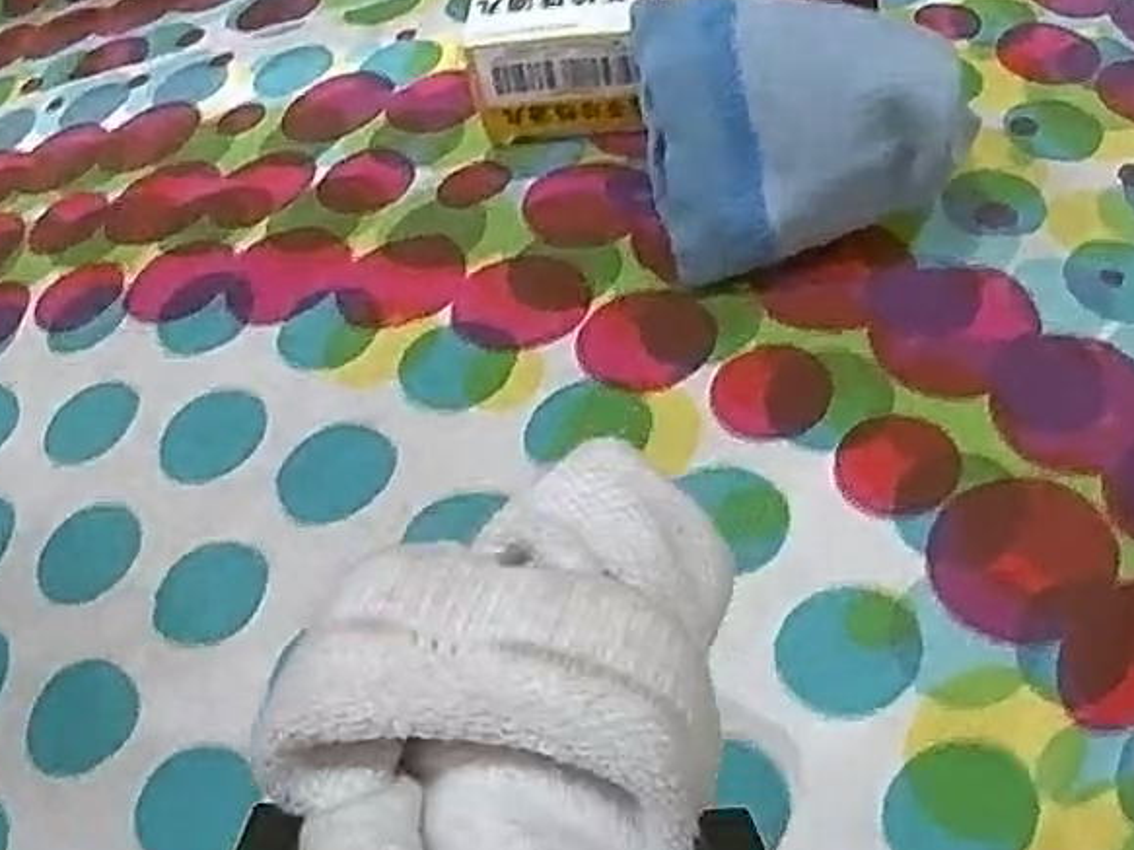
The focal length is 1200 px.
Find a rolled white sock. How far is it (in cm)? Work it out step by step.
Pixel: (502, 734)
Edge pixels: (304, 832), (718, 729)
Size in the image = √((718 − 304)² + (832 − 729)²) = 427 px
Physical size ≈ 4.0 cm
Depth = focal length × physical size / size in the image = 1200 × 4.0 / 427 = 11.2 cm
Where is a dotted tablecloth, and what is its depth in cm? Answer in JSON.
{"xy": [1086, 695], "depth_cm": 17.3}
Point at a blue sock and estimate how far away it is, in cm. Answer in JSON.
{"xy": [784, 131], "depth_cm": 22.1}
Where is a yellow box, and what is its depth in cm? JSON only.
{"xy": [570, 4], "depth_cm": 26.3}
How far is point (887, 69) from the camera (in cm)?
21.0
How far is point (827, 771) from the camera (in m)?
0.178
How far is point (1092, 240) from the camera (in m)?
0.227
